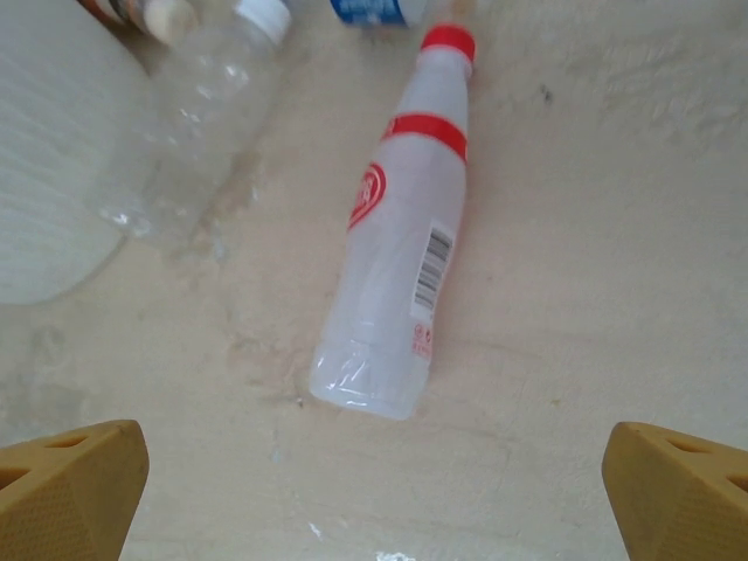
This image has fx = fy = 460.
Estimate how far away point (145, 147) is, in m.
0.255
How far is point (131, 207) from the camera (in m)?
0.262
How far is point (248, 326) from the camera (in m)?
0.281
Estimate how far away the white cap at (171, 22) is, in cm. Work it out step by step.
Real size ≈ 3.4 cm
Endpoints: (145, 22), (198, 22)
Size in pixels = 198 − 145 = 53 px
Distance from the camera = focal length × real size / size in pixels = 460 × 3.4 / 53 = 29.5 cm
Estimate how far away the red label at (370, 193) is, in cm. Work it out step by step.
Real size ≈ 2.7 cm
Endpoints: (363, 219), (379, 167)
Size in pixels = √((379 − 363)² + (219 − 167)²) = 54 px
Distance from the camera = focal length × real size / size in pixels = 460 × 2.7 / 54 = 23.0 cm
